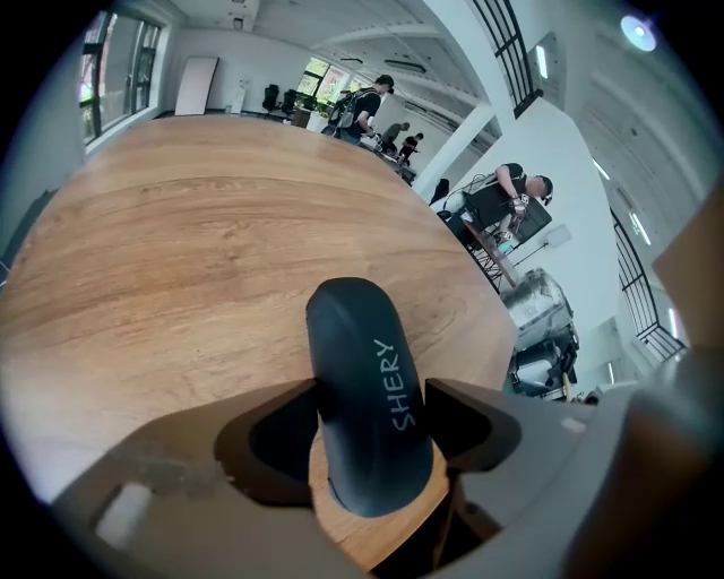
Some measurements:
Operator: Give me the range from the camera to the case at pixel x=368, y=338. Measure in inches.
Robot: 4.0
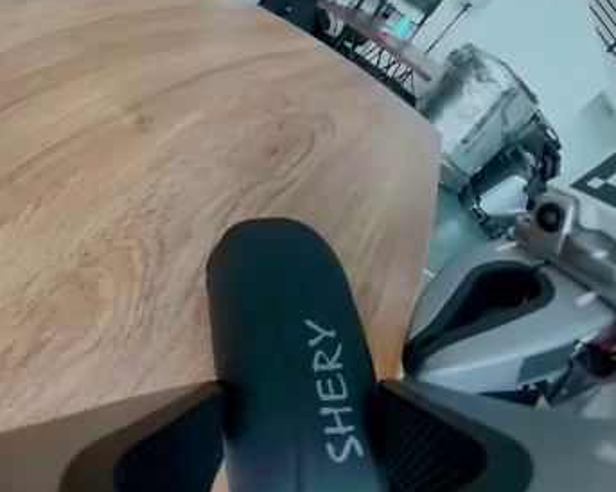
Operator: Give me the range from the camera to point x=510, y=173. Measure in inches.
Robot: 74.8
